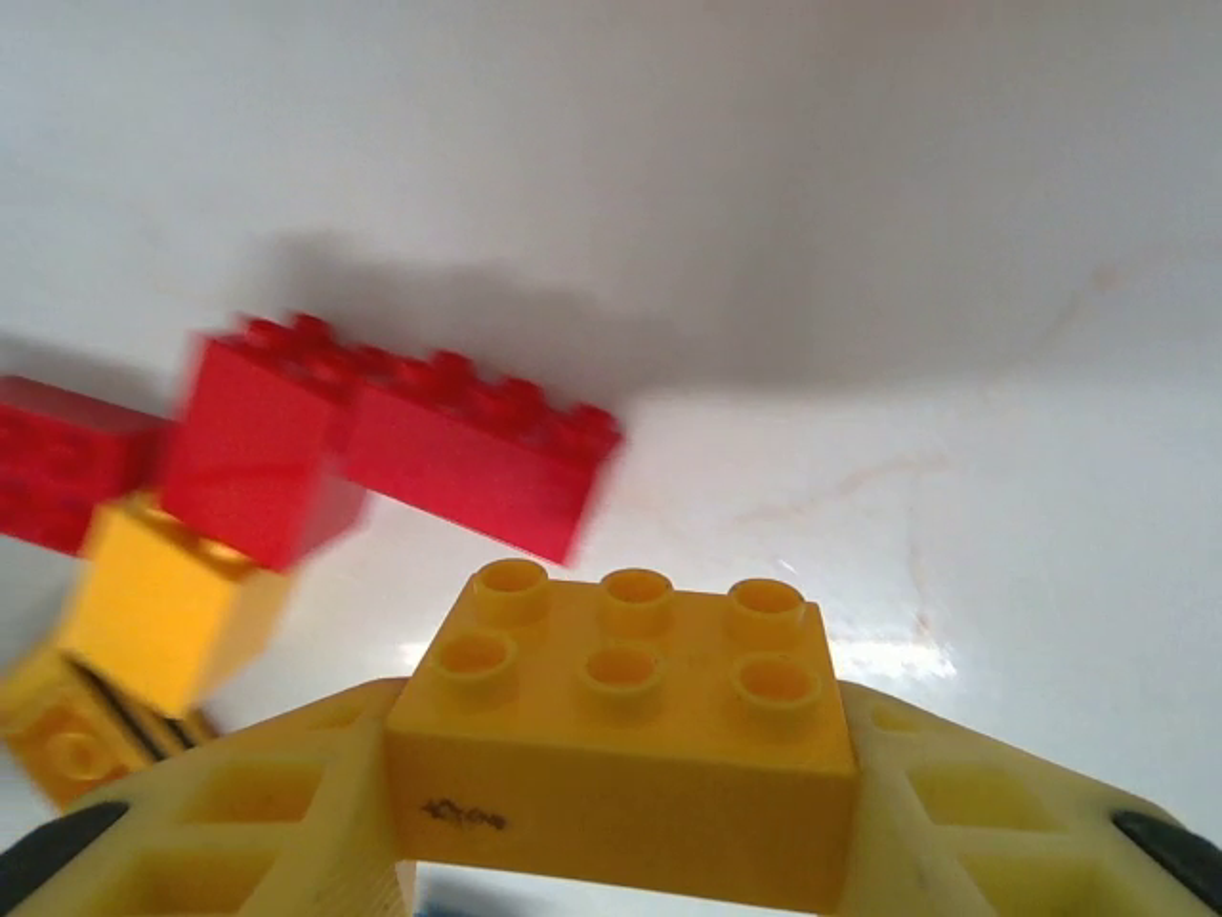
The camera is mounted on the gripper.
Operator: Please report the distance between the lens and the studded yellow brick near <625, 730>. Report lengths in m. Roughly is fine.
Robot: ~0.08 metres.
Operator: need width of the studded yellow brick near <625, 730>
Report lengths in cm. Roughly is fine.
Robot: ~5 centimetres.
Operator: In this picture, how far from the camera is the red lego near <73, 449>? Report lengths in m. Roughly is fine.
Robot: ~0.16 metres.
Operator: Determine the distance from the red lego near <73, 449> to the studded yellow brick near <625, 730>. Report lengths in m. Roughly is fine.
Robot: ~0.15 metres.
